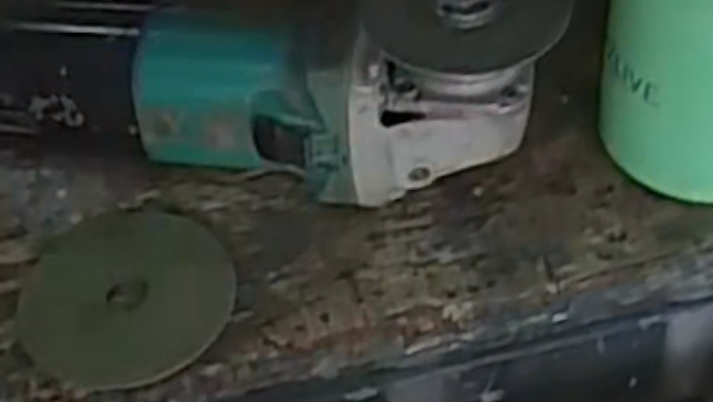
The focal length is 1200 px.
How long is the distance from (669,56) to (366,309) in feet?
0.479

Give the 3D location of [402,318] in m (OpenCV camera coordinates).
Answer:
(0.017, 0.044, 0.451)

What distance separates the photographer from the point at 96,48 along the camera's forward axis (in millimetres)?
484

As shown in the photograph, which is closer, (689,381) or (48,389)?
(48,389)

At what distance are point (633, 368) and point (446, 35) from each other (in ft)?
0.528

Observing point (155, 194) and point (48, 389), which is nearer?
point (48, 389)

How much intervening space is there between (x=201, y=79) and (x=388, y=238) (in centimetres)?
9.6

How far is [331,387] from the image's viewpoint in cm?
45.0

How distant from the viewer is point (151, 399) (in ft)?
1.438

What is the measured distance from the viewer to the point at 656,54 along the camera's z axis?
0.434 m

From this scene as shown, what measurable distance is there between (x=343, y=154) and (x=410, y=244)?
5.0 cm

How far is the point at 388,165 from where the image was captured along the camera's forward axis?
448mm

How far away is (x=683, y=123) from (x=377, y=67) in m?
0.119

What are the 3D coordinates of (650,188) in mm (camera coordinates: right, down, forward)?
(118, -5, 478)

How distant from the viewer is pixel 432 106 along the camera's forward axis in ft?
1.434

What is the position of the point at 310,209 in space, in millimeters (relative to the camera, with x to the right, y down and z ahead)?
(-18, 3, 481)

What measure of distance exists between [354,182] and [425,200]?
4.3 cm

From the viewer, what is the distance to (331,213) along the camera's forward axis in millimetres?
478

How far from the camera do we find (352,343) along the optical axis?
449 millimetres

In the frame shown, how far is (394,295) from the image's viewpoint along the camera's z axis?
455 mm
